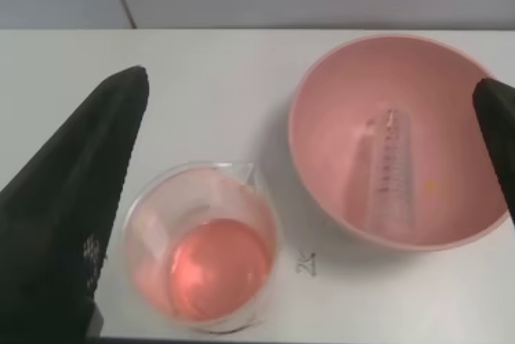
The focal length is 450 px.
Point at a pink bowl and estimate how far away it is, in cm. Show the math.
Position in the image: (406, 72)
Opposite edges: (378, 36), (408, 249)
Size in pixels = sqrt((408 - 378)**2 + (249 - 36)**2) = 215 px
True size ~ 14.5 cm
Depth = focal length * true size / size in pixels = 450 * 14.5 / 215 = 30.3 cm
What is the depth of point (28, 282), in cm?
6.8
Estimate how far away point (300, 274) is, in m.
0.31
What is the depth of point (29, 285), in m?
0.07
